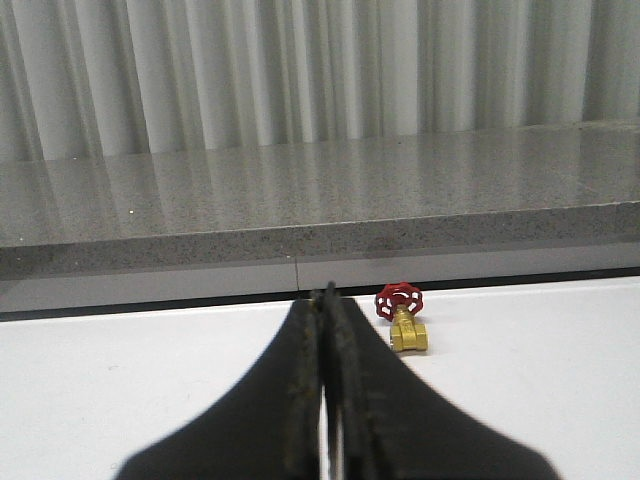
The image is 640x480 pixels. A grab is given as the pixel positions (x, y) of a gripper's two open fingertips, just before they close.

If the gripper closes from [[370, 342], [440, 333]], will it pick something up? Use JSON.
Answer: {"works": true}

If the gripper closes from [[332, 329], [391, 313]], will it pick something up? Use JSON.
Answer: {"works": false, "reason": "finger_hits_object"}

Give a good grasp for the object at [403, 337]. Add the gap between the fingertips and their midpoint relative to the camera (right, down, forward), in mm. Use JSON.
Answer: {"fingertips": [[376, 327], [429, 321]], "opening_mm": 56, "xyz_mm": [84, 109, 504]}

